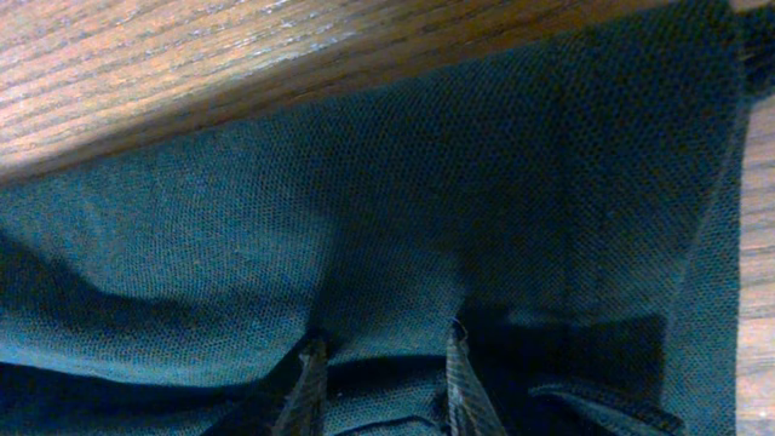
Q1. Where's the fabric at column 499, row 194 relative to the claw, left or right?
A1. Measured against the claw, the fabric at column 499, row 194 lies right.

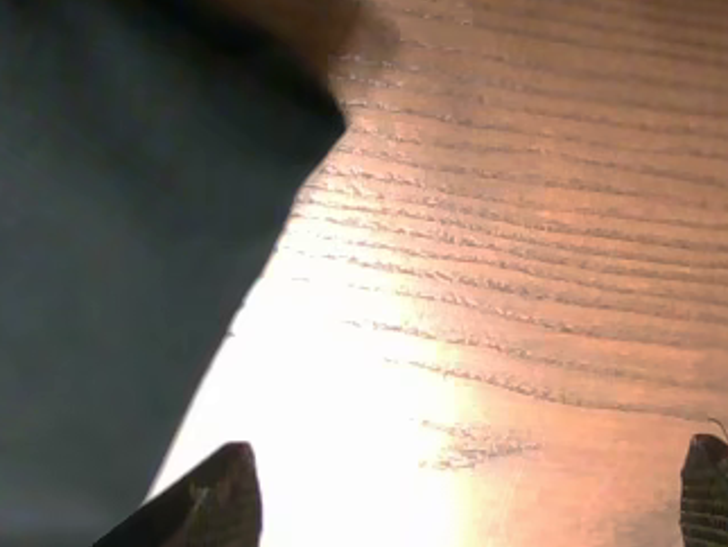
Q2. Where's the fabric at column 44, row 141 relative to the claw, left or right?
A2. Measured against the claw, the fabric at column 44, row 141 lies left.

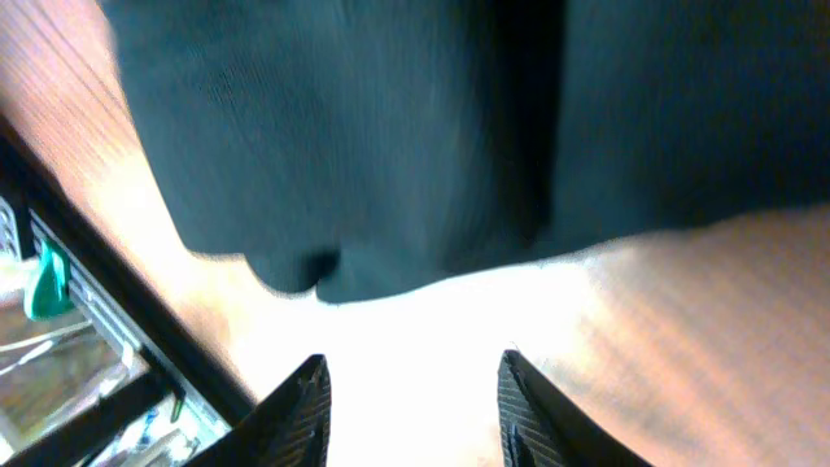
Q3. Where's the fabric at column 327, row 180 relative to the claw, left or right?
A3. Measured against the claw, the fabric at column 327, row 180 lies left.

